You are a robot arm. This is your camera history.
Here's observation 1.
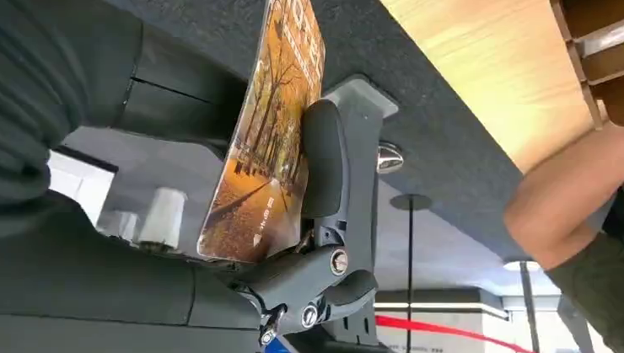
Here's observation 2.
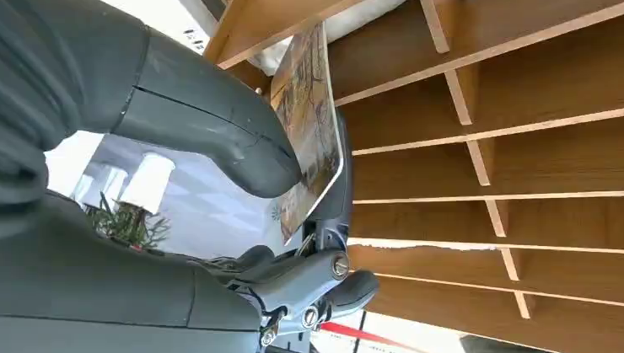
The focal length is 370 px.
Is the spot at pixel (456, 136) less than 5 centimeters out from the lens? No
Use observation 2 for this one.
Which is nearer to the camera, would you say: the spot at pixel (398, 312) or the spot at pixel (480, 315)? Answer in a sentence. Between the spot at pixel (398, 312) and the spot at pixel (480, 315), the one more in the foreground is the spot at pixel (480, 315).
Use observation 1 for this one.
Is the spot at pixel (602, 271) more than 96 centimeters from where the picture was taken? No
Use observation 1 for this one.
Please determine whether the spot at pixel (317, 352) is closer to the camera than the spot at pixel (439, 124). Yes
